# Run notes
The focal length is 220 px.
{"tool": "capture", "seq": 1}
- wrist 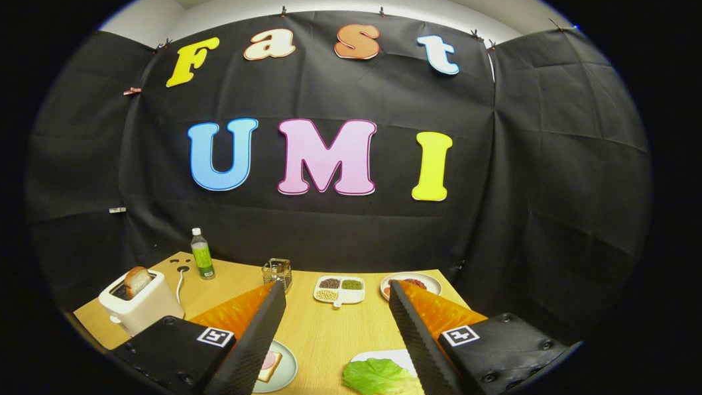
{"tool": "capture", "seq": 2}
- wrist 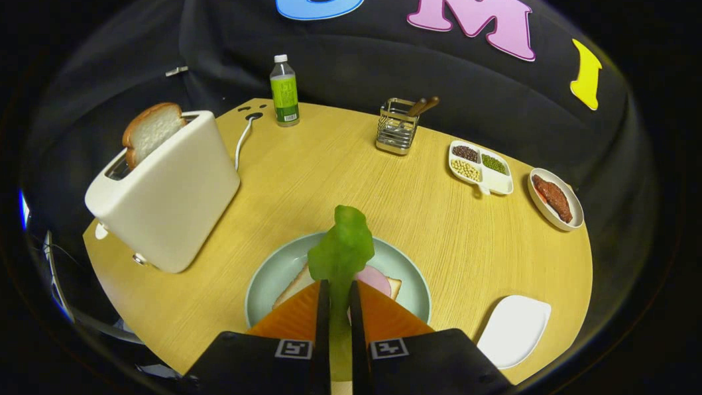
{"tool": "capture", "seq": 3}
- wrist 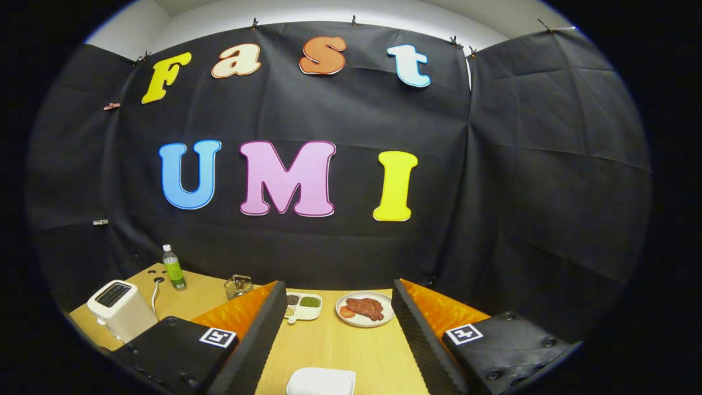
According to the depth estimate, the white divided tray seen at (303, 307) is 62 cm from the camera.
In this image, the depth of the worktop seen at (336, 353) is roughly 42 cm.
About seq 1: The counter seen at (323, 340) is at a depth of 40 cm.
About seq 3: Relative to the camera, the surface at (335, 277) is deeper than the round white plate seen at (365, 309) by 24 cm.
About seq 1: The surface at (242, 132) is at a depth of 73 cm.
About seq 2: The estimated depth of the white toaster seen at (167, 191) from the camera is 18 cm.
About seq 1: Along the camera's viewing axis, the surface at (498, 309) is 73 cm out.
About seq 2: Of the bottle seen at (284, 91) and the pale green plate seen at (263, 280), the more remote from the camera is the bottle.
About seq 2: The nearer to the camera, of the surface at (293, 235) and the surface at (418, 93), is the surface at (293, 235).
